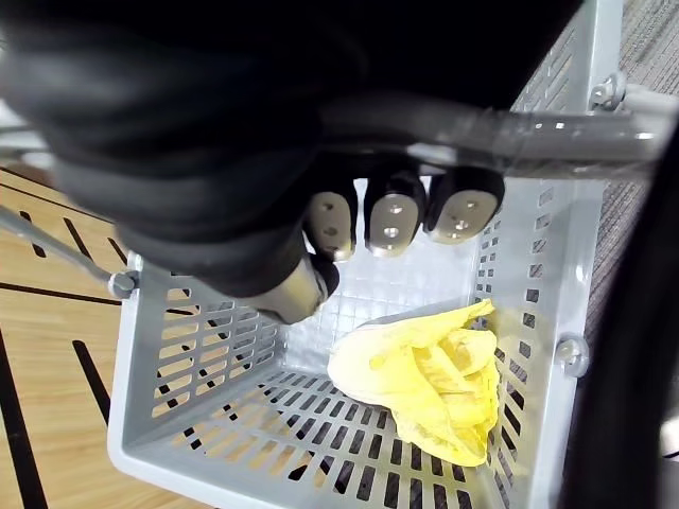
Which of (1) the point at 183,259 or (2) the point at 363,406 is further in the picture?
(2) the point at 363,406

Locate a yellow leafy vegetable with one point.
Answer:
[424,371]

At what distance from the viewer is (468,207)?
84mm

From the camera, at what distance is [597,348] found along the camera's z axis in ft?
0.472

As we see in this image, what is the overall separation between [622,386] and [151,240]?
188 mm

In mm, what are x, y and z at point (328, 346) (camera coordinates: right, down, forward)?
(-3, 93, 376)

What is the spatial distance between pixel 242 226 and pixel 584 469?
182 mm

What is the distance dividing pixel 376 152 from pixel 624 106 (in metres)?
0.074

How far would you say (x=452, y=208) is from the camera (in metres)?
0.086

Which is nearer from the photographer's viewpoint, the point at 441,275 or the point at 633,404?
the point at 633,404

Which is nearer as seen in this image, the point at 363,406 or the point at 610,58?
the point at 610,58

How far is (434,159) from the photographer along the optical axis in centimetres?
7.2

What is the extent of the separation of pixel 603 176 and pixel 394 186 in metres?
0.043

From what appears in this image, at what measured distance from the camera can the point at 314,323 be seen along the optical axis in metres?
0.380

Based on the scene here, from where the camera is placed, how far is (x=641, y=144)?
60 mm

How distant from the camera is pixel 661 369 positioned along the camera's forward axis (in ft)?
0.431

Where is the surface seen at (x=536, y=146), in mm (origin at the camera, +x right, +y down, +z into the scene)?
(41, -24, 64)

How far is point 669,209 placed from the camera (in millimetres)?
94
